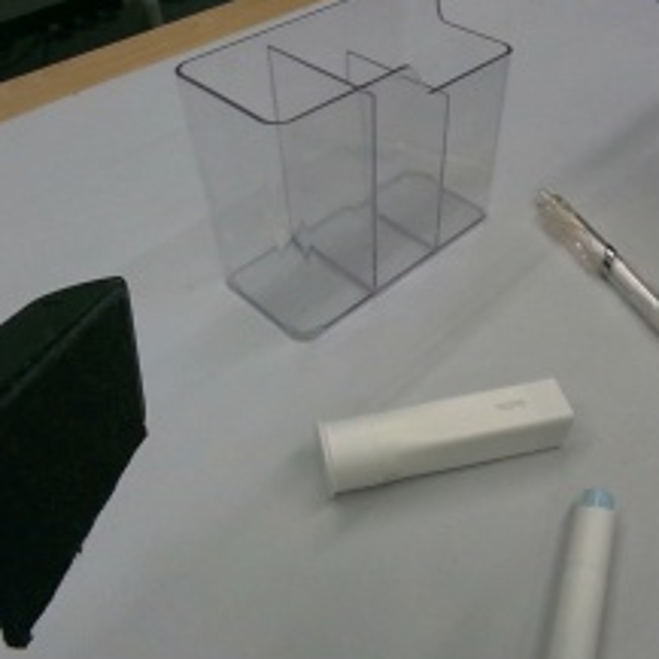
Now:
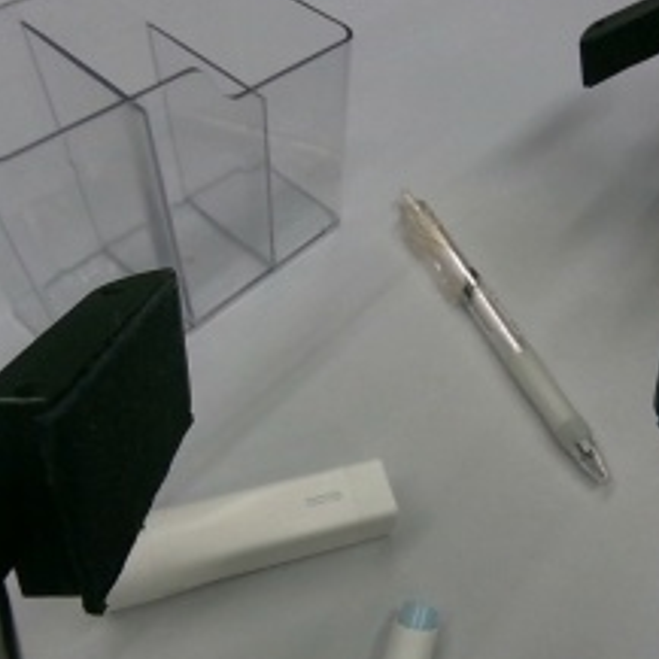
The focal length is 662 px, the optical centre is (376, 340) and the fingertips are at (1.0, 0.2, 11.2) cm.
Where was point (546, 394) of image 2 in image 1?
out of view
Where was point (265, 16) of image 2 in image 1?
[437, 42]
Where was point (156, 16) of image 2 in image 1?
[355, 45]
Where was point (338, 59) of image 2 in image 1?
[500, 70]
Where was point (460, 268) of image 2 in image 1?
[598, 246]
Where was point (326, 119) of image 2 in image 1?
[483, 128]
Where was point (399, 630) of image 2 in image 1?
[583, 509]
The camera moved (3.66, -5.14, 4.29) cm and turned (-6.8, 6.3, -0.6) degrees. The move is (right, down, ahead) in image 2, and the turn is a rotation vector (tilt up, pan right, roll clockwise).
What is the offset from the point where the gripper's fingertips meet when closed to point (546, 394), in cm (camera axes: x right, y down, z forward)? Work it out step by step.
Same point in image 1: out of view, so can't triangulate
Depth by eye ≈ 23.6 cm
Right of the camera = (x − centre x) × depth / focal length = (546 − 376) × 23.6 / 662 = 6.1 cm
Down from the camera = (y − centre y) × depth / focal length = (394 − 340) × 23.6 / 662 = 1.9 cm
From the fingertips = (right, down, depth) − fingertips = (6.1, 1.9, 23.6) − (1.0, 0.2, 11.2) = (5.1, 1.7, 12.4) cm
Between the fingers? no
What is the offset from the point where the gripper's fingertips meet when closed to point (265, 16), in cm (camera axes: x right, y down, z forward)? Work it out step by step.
Same point in image 1: (437, 42)
Lens distortion: small
Without the rotation = (437, 42) rotated by (6.8, -6.3, 0.6) degrees = (369, -56)
Parallax in x = 369 − 265 = 104 px
Pixels from centre = 369 − 376 = -7 px
Depth = (focal length × move right − pixels from centre × move ahead) / parallax = (662 × 3.66 − (-7) × 4.29) / 104 = (2422.92 − (-30.03)) / 104 = 2452.95 / 104 = 23.6 cm
Right of the camera ≈ -4.0 cm
Down from the camera ≈ -11.7 cm
From the fingertips = (right, down, depth) − fingertips = (-4.0, -11.7, 23.6) − (1.0, 0.2, 11.2) = (-5.0, -11.9, 12.4) cm
Between the fingers? no
